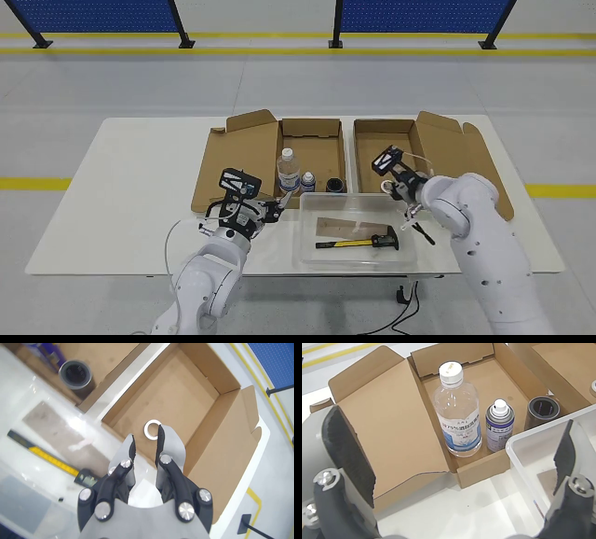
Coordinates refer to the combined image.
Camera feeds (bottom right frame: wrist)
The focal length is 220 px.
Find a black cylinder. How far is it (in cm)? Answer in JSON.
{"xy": [540, 412], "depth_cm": 37.8}
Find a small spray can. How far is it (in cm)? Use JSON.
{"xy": [498, 425], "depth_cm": 33.5}
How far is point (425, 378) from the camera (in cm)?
54.8
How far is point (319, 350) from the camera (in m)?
2.30
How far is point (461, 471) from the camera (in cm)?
31.8
